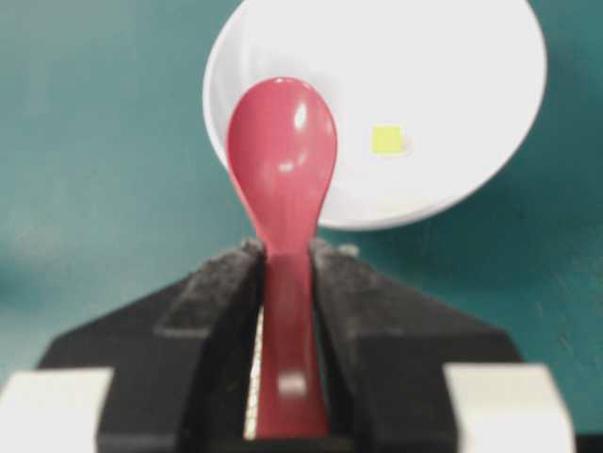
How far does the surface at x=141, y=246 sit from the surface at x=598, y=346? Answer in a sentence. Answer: A straight line from the surface at x=598, y=346 to the surface at x=141, y=246 would be 0.245 m long.
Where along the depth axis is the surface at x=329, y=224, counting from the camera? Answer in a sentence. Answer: Seen from the camera, the surface at x=329, y=224 lies at a depth of 0.264 m.
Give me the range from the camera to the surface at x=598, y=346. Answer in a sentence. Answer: Measured from the camera, the surface at x=598, y=346 is 0.287 m away.
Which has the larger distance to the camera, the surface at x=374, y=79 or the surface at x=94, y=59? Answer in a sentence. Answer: In terms of distance to the camera, between the surface at x=374, y=79 and the surface at x=94, y=59 the larger belongs to the surface at x=94, y=59.
